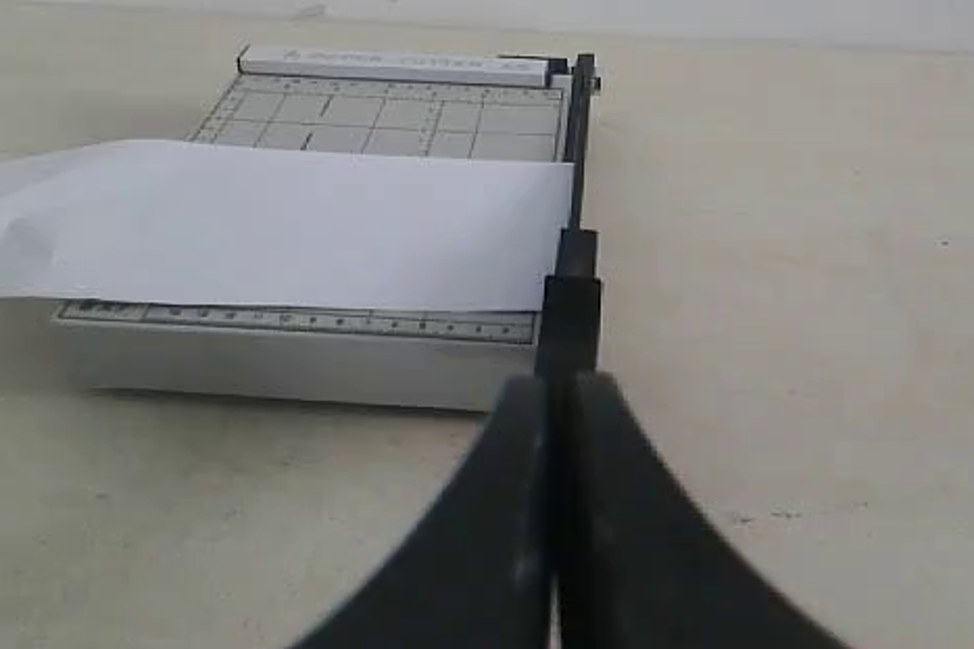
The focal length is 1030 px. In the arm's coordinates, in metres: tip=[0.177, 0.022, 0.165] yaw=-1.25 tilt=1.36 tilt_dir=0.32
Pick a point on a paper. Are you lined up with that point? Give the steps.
Paper: at (161, 222)
Going straight down, the gripper lands: below the picture
Offset right in the picture ≈ -0.159 m
Offset up in the picture ≈ 0.258 m
Picture right, in the arm's axes = (cos(yaw), sin(yaw)) = (cos(-1.25), sin(-1.25)) = (0.315, -0.949)
Picture up, in the arm's axes = (-sin(yaw), cos(yaw)) = (0.949, 0.315)
Move = offset right × picture right + offset up × picture up = -0.159 × (0.315, -0.949) + 0.258 × (0.949, 0.315) = (0.195, 0.232) m
Goal = tip + move = (0.177, 0.022) + (0.195, 0.232) = (0.372, 0.254) m
Length of the move = √(0.195² + 0.232²) = 0.303 m
Lined up (within 0.02 m)? 0.303 ≥ 0.02, so no
